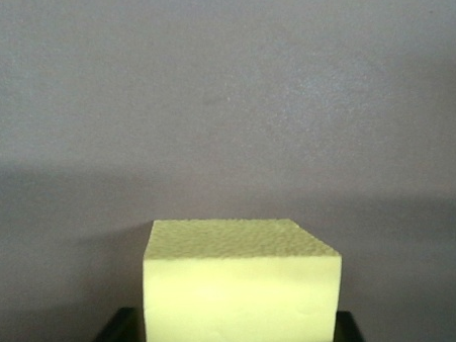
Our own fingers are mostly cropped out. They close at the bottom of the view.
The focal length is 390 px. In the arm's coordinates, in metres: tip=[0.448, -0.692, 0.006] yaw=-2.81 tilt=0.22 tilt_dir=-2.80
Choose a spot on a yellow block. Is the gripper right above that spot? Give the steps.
Yellow block: at (243, 321)
Spot straight below the gripper: (235, 336)
Offset right in the picture ≈ -0.004 m
Offset up in the picture ≈ 0.027 m
Picture right, in the arm's axes = (cos(yaw), sin(yaw)) = (cos(-2.81), sin(-2.81)) = (-0.946, -0.326)
Picture up, in the arm's axes = (-sin(yaw), cos(yaw)) = (0.326, -0.946)
Move = offset right * picture right + offset up * picture up = -0.004 * (-0.946, -0.326) + 0.027 * (0.326, -0.946) = (0.013, -0.024) m
Goal = tip + move = (0.448, -0.692) + (0.013, -0.024) = (0.461, -0.716) m
Distance to move = sqrt(0.013^2 + (-0.024)^2) = 0.027 m
Lined up (within 0.02 m)? 0.027 >= 0.02, so no
